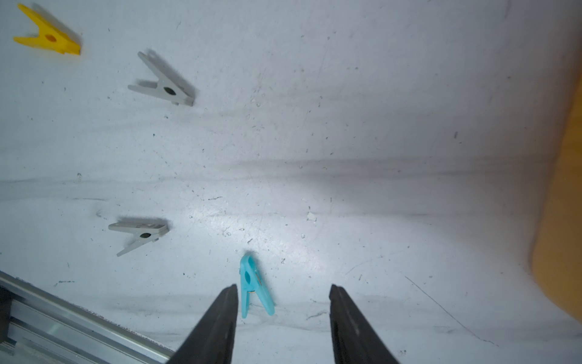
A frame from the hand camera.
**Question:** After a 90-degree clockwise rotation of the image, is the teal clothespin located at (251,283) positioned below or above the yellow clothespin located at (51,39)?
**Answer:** Below.

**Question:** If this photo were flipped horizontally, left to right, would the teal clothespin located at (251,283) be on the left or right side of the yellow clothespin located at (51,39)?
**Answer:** Left.

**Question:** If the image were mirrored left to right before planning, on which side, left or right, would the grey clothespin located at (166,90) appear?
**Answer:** Right.

